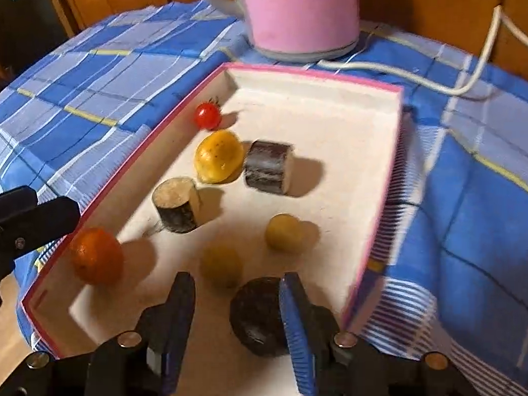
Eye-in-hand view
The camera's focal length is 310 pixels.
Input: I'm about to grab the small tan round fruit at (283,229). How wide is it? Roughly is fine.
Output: 2 centimeters
